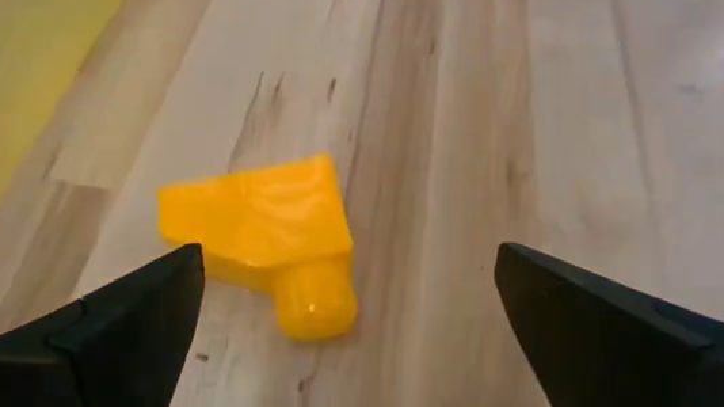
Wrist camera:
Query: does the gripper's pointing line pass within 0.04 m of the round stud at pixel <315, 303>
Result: yes
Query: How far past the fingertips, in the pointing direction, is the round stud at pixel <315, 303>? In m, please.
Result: 0.022
